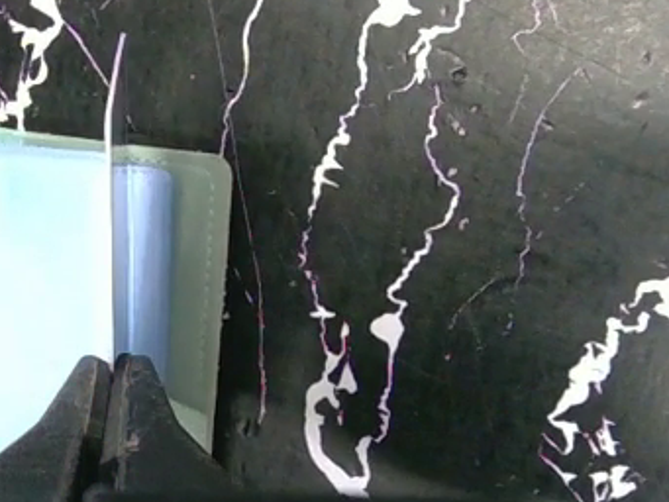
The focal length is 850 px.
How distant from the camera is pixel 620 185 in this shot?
0.18 meters

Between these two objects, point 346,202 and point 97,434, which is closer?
point 97,434

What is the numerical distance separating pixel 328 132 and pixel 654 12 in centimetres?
6.4

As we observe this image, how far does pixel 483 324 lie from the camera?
18.6 cm

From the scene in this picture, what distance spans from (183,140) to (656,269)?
0.338 ft

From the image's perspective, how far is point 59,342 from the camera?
206 millimetres

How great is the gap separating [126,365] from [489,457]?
8.9 centimetres

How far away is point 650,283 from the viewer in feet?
0.58

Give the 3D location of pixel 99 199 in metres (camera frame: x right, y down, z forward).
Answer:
(-0.057, -0.013, 0.199)

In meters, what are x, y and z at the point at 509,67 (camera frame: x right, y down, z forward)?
(0.033, -0.036, 0.179)

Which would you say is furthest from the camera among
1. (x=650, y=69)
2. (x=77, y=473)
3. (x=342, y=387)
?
(x=342, y=387)

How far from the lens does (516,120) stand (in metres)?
0.18

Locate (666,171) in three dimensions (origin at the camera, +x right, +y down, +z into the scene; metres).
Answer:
(0.060, -0.015, 0.174)

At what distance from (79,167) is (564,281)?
0.363 ft

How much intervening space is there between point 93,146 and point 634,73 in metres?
0.12

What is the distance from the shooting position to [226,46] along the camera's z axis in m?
0.20

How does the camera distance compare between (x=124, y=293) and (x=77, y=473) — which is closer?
(x=77, y=473)

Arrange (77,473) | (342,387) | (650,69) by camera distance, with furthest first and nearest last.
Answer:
(342,387), (650,69), (77,473)

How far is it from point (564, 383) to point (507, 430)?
0.050 feet

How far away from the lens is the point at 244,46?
19.4cm

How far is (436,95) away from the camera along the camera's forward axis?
0.18m

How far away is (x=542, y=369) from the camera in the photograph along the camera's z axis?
18.4 centimetres
